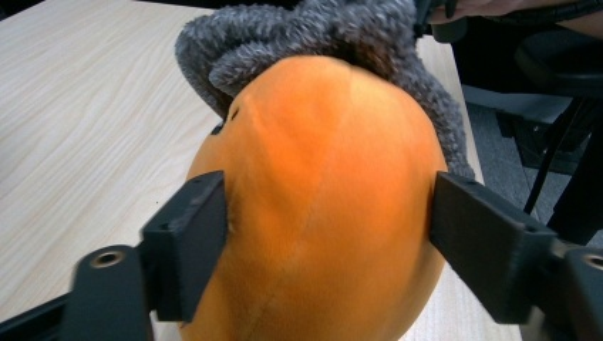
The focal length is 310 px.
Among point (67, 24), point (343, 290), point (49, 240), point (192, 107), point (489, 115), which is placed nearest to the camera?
point (343, 290)

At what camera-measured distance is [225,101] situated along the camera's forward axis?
0.146 metres

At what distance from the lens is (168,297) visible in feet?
0.211

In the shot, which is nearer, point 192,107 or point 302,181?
point 302,181

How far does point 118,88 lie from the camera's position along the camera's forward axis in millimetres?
317

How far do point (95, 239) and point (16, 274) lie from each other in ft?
0.144

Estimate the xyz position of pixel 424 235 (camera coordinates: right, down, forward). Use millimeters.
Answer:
(37, 20, 94)

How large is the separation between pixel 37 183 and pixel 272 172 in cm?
24.4

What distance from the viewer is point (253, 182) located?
0.276ft

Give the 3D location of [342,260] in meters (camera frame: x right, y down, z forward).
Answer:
(0.010, 0.023, 0.079)

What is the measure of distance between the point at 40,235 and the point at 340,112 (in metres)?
0.223

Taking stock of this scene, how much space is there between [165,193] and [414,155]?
19.5 cm

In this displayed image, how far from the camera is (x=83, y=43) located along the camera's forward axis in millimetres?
380

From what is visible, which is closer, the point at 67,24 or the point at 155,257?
the point at 155,257

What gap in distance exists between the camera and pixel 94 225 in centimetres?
21.0

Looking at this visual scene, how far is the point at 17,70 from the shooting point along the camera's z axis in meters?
0.335

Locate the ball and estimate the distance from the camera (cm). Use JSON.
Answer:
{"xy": [327, 171], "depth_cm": 8.0}

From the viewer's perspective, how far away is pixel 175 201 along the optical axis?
7.4 cm
